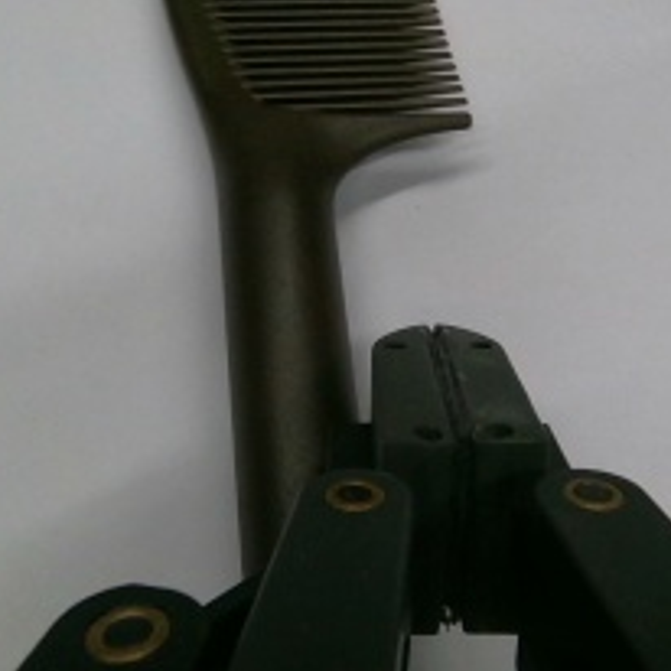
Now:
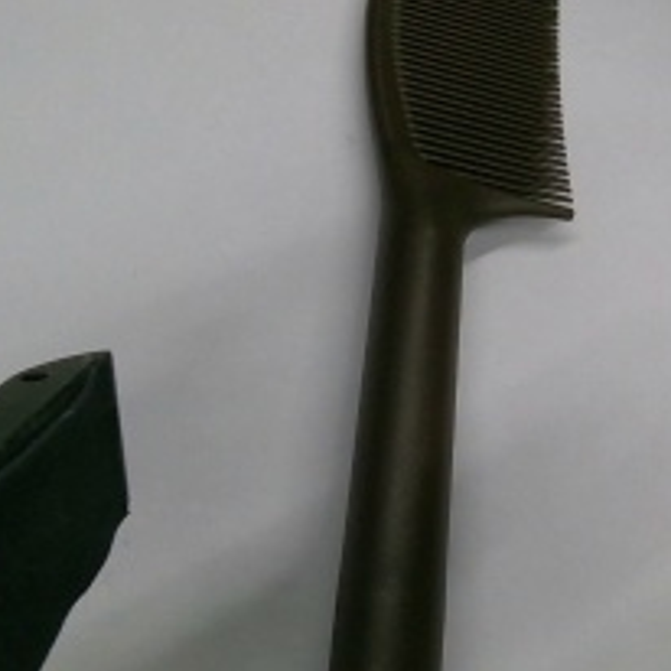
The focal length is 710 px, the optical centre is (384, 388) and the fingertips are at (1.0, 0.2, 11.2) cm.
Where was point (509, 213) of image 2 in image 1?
[384, 143]
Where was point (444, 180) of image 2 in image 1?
[290, 125]
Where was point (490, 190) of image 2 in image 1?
[351, 118]
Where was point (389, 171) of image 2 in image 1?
[217, 131]
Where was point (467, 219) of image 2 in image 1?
[331, 173]
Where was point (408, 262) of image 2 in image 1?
[260, 248]
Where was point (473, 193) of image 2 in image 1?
[334, 134]
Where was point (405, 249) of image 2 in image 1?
[252, 231]
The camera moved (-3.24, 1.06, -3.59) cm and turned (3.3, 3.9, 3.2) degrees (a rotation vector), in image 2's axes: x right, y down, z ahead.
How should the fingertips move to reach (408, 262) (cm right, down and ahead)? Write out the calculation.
Match in image 1: (260, 248)
Lens distortion: small
Without the rotation = (260, 248) rotated by (-3.3, -3.9, -3.2) degrees = (204, 297)
Parallax in x = 204 − 408 = -204 px
Pixels from centre = 204 − 384 = -180 px
Depth = (focal length × move right − pixels from centre × move ahead) / parallax = (710 × (-3.24) − (-180) × (-3.59)) / (-204) = (-2300.4 − 646.2) / (-204) = -2946.6 / (-204) = 14.4 cm
Right of the camera = (x − centre x) × depth / focal length = (408 − 384) × 14.4 / 710 = 0.5 cm
Down from the camera = (y − centre y) × depth / focal length = (262 − 388) × 14.4 / 710 = -2.6 cm
From the fingertips = (right, down, depth) − fingertips = (0.5, -2.6, 14.4) − (1.0, 0.2, 11.2) = (-0.5, -2.8, 3.2) cm
Between the fingers? no
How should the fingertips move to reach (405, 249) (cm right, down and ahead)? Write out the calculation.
Match in image 1: (252, 231)
Lens distortion: small
Without the rotation = (252, 231) rotated by (-3.3, -3.9, -3.2) degrees = (195, 280)
Parallax in x = 195 − 405 = -210 px
Pixels from centre = 195 − 384 = -189 px
Depth = (focal length × move right − pixels from centre × move ahead) / parallax = (710 × (-3.24) − (-189) × (-3.59)) / (-210) = (-2300.4 − 678.51) / (-210) = -2978.91 / (-210) = 14.2 cm
Right of the camera = (x − centre x) × depth / focal length = (405 − 384) × 14.2 / 710 = 0.4 cm
Down from the camera = (y − centre y) × depth / focal length = (249 − 388) × 14.2 / 710 = -2.8 cm
From the fingertips = (right, down, depth) − fingertips = (0.4, -2.8, 14.2) − (1.0, 0.2, 11.2) = (-0.6, -3.0, 3.0) cm
Between the fingers? no
